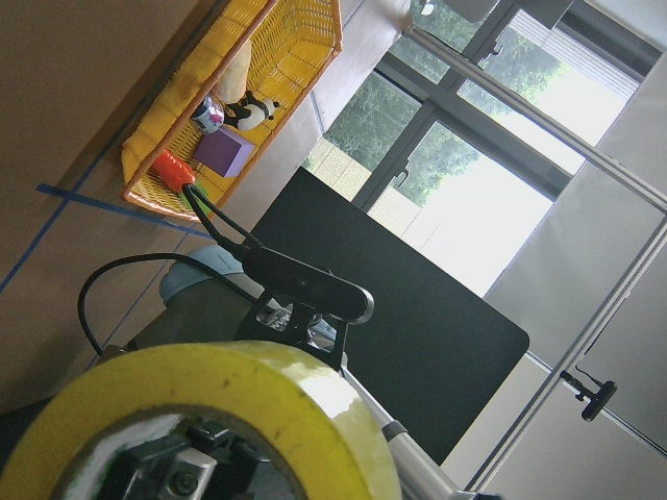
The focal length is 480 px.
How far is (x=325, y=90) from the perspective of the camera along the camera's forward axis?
117.0 cm

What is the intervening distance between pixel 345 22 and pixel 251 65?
0.336m

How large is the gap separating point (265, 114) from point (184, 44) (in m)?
0.221

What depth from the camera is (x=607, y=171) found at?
1.349 metres

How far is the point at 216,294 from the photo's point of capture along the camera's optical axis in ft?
1.430

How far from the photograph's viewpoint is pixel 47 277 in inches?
25.92

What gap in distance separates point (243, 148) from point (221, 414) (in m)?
0.645

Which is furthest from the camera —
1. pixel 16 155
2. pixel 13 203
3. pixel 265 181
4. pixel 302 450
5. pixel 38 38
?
pixel 265 181

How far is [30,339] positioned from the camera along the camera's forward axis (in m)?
0.725

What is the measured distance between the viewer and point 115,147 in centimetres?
60.3

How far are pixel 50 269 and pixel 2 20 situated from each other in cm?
36.5

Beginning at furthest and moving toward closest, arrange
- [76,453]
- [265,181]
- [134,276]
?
[265,181] → [134,276] → [76,453]

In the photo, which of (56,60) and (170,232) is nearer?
(56,60)

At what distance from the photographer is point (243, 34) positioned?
58.0 centimetres

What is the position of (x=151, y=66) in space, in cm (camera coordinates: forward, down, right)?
(56.5, -21.8, -21.3)

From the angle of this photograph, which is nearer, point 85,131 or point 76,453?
point 76,453

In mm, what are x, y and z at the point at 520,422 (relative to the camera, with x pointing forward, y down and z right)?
(1292, 453, 497)

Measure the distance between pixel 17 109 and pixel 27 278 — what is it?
0.874 ft

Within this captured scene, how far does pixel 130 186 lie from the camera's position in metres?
0.578

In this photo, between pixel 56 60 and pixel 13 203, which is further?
pixel 13 203

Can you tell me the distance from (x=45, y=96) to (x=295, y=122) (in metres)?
0.712

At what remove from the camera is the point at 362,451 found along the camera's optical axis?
0.600 ft

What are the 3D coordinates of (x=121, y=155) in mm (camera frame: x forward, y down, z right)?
(608, -122, -267)
